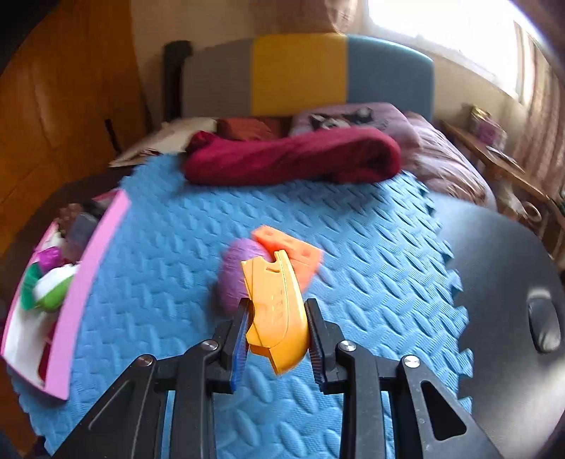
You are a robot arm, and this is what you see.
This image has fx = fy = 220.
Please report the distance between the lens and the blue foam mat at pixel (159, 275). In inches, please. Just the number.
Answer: 7.7
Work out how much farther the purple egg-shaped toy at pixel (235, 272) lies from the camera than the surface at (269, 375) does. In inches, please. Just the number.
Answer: 1.1
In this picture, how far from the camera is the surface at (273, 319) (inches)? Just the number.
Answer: 4.0
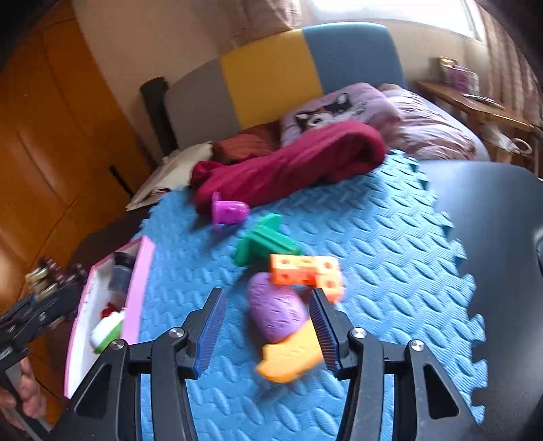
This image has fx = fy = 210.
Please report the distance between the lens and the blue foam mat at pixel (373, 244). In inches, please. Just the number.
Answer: 8.1
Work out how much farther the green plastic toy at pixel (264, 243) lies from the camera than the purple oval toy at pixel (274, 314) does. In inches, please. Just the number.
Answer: 1.9
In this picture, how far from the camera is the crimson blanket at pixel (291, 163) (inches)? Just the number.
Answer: 11.1
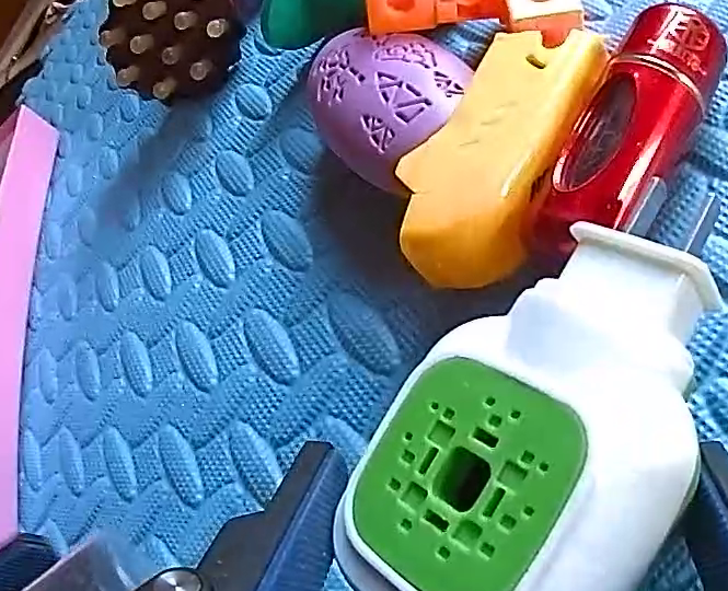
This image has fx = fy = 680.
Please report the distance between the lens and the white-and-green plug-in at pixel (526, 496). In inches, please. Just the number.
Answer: 3.5
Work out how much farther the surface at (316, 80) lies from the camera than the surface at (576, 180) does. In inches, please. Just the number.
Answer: 2.3
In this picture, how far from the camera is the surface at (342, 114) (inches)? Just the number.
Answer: 6.9
